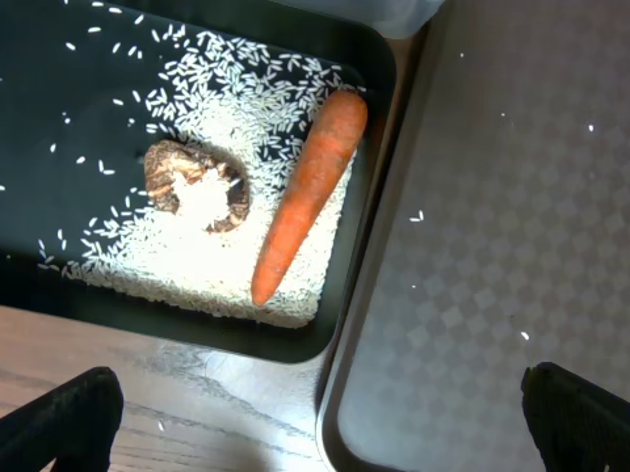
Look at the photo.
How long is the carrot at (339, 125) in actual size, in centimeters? Roughly 13.2cm.
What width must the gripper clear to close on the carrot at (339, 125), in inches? About 0.9in.
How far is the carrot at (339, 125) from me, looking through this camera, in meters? 0.231m from the camera.
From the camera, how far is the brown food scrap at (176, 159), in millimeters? Looks like 234mm.
